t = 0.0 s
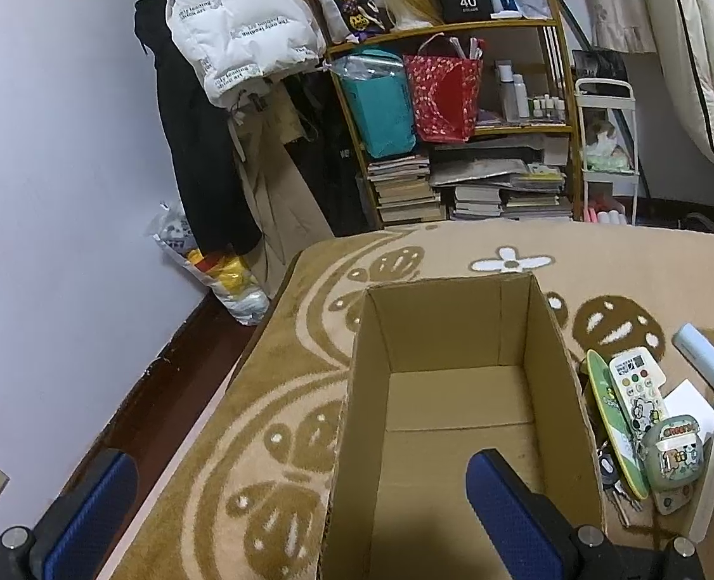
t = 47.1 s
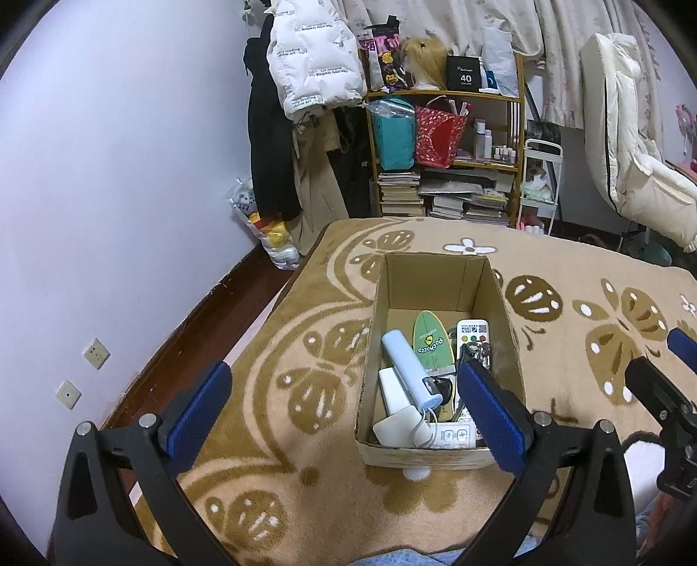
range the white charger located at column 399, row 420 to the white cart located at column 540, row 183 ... 125.5 cm
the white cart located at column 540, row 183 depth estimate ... 93.8 cm
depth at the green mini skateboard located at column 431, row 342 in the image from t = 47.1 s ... 33.2 cm
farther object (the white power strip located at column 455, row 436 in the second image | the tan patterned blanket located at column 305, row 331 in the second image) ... the tan patterned blanket
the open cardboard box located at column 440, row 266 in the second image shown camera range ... 34.5 cm
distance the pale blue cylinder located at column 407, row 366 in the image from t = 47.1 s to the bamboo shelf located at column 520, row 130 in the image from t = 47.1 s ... 112.2 cm
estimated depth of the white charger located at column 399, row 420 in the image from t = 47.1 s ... 24.4 cm
